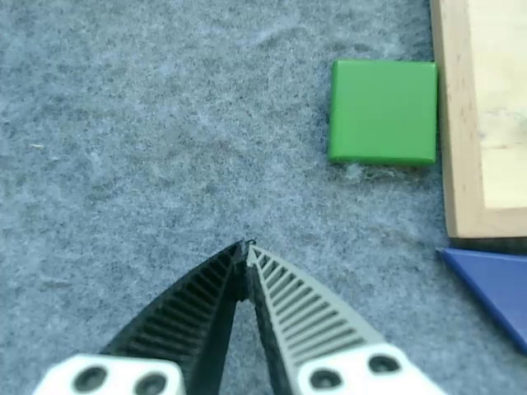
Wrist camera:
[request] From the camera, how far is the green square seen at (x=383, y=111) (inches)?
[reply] 5 in
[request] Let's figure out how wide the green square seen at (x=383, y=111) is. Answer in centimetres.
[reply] 3 cm
